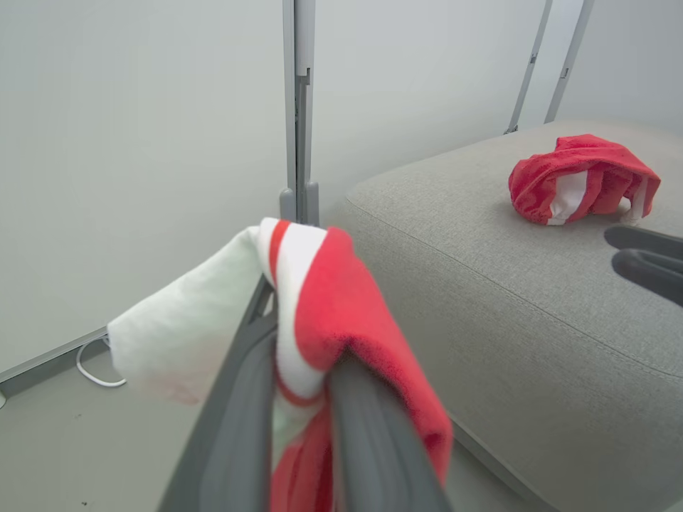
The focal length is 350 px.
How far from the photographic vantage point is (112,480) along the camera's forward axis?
50.3cm

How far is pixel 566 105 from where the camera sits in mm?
1358

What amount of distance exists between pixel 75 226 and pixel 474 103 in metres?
1.23

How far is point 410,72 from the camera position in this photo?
92.4cm

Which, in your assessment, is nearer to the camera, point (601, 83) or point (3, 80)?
point (3, 80)

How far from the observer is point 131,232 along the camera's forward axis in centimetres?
60.7

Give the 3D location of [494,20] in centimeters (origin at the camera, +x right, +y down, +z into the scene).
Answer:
(47.1, -72.3, 106.3)

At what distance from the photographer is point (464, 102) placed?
116.5cm

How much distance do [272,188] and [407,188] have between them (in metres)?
0.35

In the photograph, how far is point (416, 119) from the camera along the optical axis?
3.408 ft

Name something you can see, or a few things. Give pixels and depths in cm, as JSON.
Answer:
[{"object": "seat", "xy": [532, 305], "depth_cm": 39.1}]

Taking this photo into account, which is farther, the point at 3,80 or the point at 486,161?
the point at 486,161

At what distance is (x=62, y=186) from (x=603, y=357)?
2.403 feet

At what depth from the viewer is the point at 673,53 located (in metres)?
1.06

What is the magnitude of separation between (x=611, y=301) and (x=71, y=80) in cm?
73.0

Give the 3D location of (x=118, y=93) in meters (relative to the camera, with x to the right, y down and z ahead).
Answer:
(-0.345, -0.253, 0.495)

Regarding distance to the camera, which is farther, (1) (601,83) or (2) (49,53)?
(1) (601,83)

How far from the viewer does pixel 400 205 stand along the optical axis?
540 millimetres
